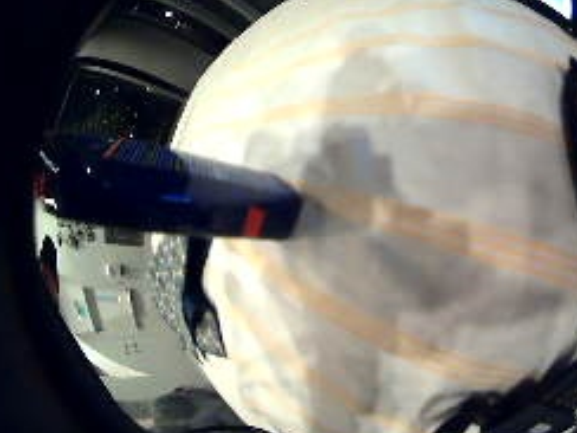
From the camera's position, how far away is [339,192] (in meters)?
0.102

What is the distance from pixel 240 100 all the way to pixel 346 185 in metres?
0.208

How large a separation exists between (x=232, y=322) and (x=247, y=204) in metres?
0.147

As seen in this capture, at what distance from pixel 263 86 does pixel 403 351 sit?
10.35 inches

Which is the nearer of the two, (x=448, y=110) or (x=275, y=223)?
(x=448, y=110)

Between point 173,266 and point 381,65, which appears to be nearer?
point 381,65

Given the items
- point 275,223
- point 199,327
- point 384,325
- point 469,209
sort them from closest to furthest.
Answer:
point 469,209, point 384,325, point 275,223, point 199,327

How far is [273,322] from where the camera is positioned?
131 mm

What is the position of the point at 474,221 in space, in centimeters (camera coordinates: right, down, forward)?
(7.8, 0.4, 5.1)

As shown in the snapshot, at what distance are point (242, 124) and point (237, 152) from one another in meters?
0.037

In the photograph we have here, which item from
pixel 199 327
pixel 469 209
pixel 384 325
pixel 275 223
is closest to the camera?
pixel 469 209

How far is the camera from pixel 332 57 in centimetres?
11.4

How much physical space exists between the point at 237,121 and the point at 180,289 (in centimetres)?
24.4

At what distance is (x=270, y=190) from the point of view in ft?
0.354

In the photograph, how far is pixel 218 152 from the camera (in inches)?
9.13

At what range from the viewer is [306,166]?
0.121m

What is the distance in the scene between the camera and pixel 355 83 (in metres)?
0.097

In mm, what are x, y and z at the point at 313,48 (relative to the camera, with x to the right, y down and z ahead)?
(18, -167, 130)

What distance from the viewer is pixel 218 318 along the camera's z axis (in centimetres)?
20.0

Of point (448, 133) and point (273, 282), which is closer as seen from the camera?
point (448, 133)

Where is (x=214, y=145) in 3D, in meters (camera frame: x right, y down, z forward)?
(-0.114, -0.104, 0.249)

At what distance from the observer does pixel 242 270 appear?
164mm

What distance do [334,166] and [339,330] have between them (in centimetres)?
9.9
